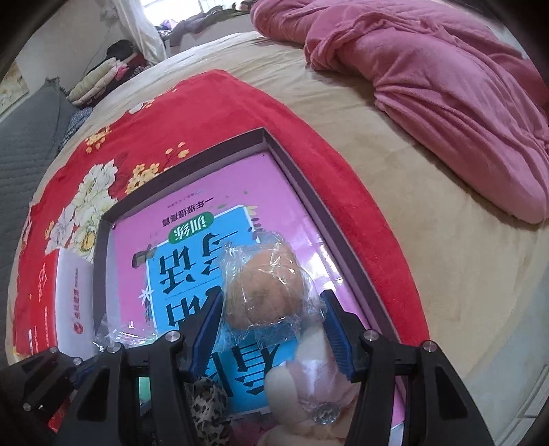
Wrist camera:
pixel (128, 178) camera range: 11 in.
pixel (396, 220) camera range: 6 in.
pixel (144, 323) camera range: 6 in.
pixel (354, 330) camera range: 3 in.
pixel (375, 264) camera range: 5 in.
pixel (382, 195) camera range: 7 in.
